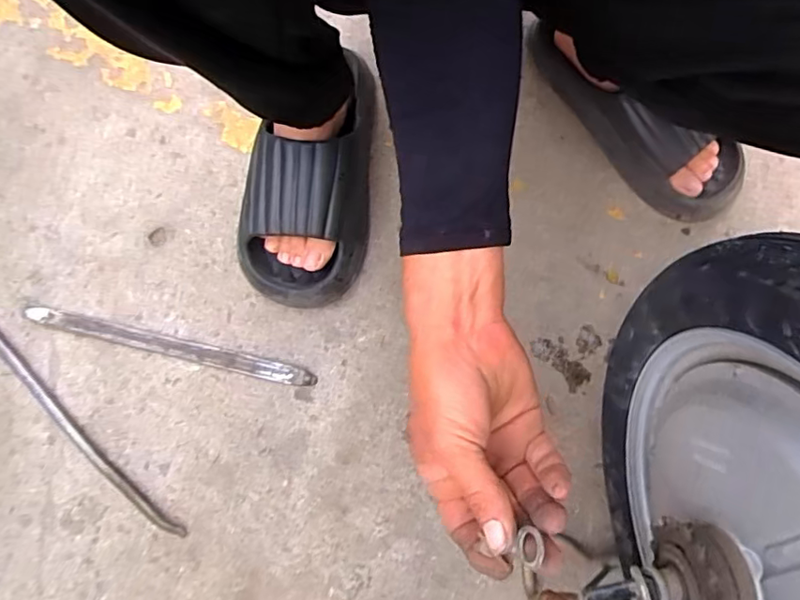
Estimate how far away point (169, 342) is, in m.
0.545
